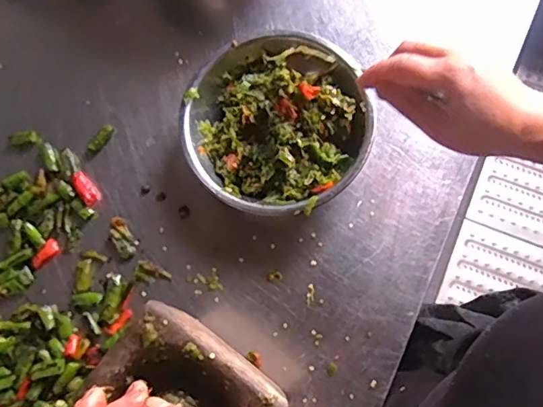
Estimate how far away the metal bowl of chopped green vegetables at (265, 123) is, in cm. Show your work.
Endpoints: (179, 123), (375, 123)
True size ≈ 19.5 cm
Size in the image = 375 − 179 = 196 px
Focal length ≈ 510 px
Depth = focal length × true size / size in the image = 510 × 19.5 / 196 = 50.7 cm
